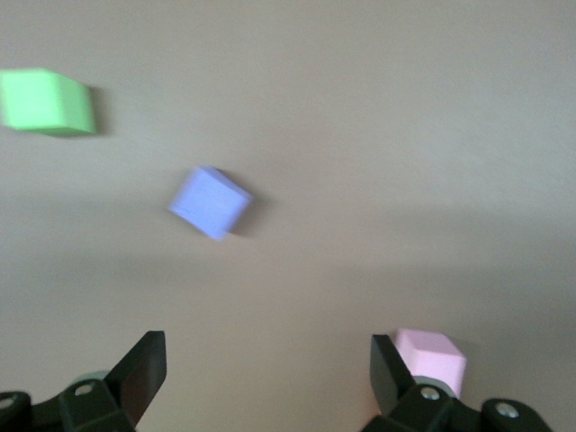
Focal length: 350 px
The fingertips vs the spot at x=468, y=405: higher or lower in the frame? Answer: higher
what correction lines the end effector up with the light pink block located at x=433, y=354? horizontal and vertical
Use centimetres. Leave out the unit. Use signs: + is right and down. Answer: 17.6, 11.5
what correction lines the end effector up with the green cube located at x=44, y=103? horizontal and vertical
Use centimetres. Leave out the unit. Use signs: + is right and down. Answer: -25.8, -17.0
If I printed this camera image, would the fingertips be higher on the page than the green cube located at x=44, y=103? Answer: nope
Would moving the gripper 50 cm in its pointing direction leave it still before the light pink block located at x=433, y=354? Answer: nope
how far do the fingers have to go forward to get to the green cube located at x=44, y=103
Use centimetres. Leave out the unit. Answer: 22.7
